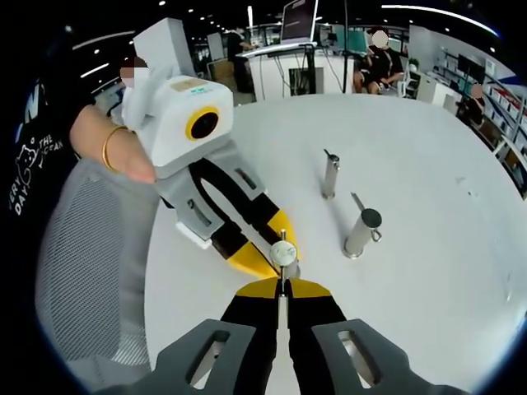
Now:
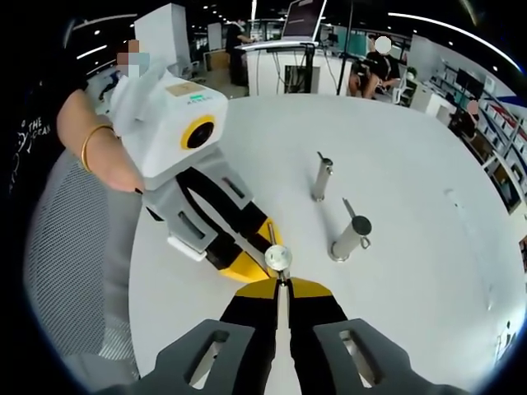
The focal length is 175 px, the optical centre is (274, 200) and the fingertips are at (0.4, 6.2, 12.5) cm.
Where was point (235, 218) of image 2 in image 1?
[246, 209]
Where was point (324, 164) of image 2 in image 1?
[331, 161]
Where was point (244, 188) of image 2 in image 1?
[257, 180]
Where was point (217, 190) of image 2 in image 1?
[229, 181]
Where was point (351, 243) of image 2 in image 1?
[363, 237]
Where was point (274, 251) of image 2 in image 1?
[280, 247]
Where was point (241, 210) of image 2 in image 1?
[252, 200]
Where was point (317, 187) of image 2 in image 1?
[326, 184]
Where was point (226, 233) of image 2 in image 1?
[232, 222]
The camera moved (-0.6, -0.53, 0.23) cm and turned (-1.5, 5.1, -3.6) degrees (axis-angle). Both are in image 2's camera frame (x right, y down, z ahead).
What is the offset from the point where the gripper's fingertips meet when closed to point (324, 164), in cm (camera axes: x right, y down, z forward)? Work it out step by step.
Same point in image 1: (331, 161)
Lens distortion: small
With the camera's turn undone = (331, 161) rotated by (1.5, -5.1, 3.6) degrees = (317, 160)
Disparity in x = 317 - 324 = -7 px, too small to triangulate
Estimated depth ≈ 17.5 cm
Right of the camera ≈ 5.3 cm
Down from the camera ≈ -3.7 cm
Offset = (right, down, depth) - fingertips = (5.3, -3.7, 17.5) - (0.4, 6.2, 12.5) = (4.9, -9.9, 5.0) cm
If I closed now, would that point be between the fingertips? no
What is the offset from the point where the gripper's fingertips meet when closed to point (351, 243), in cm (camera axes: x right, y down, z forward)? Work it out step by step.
Same point in image 1: (363, 237)
Lens distortion: too large to triangulate
Estimated depth ≈ 14.0 cm
Right of the camera ≈ 6.7 cm
Down from the camera ≈ 3.8 cm
Offset = (right, down, depth) - fingertips = (6.7, 3.8, 14.0) - (0.4, 6.2, 12.5) = (6.3, -2.4, 1.5) cm
If I closed now, would that point be between the fingertips? no
